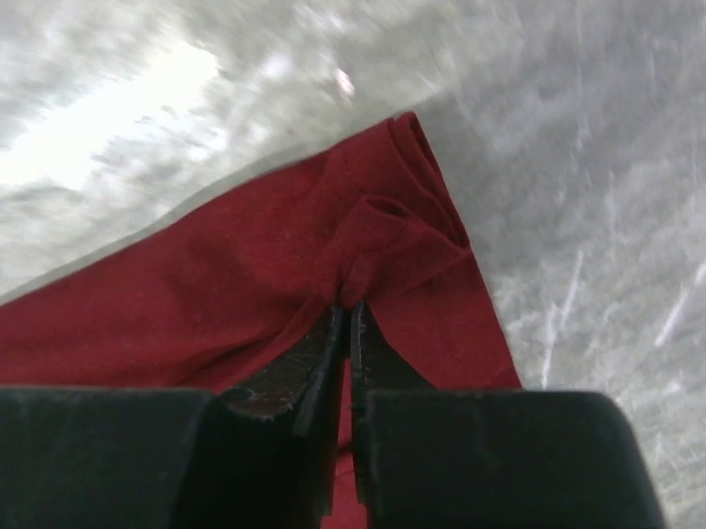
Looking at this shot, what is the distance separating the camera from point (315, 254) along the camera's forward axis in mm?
152

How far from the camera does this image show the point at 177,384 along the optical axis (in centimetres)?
17.6

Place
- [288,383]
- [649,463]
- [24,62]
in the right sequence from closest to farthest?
[288,383] → [24,62] → [649,463]

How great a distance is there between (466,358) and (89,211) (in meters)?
0.142

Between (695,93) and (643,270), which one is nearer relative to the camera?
(695,93)

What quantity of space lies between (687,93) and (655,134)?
0.014 meters

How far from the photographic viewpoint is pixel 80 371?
0.556 ft

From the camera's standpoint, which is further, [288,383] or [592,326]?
[592,326]

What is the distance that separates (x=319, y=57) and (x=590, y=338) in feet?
0.468

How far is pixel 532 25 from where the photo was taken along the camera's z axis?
0.410 feet

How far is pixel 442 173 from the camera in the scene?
0.470 ft

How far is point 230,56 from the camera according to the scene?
0.128 m

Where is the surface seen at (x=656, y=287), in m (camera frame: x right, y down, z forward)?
(0.113, 0.009, 0.163)

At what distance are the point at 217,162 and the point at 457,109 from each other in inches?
2.99

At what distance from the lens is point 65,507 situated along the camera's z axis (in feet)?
0.097

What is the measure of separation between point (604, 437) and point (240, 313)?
0.468ft

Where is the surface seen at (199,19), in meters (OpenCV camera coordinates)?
(-0.043, -0.068, 0.123)

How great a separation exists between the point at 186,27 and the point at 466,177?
9.3 centimetres

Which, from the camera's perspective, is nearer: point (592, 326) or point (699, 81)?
point (699, 81)

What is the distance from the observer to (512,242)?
0.154m

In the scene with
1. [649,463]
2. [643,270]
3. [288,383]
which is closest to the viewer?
[288,383]

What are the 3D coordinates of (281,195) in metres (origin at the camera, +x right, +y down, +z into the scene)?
(-0.023, -0.022, 0.144)

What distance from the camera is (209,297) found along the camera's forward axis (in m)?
0.159
